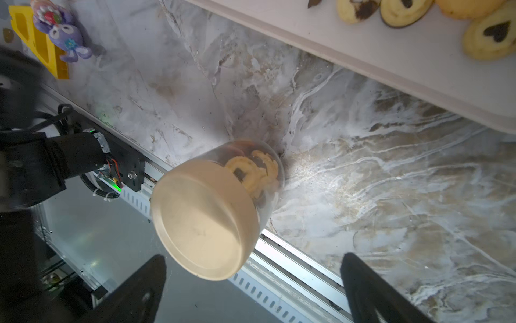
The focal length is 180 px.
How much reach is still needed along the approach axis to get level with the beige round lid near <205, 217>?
0.026 meters
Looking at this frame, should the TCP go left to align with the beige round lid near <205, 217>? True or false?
True
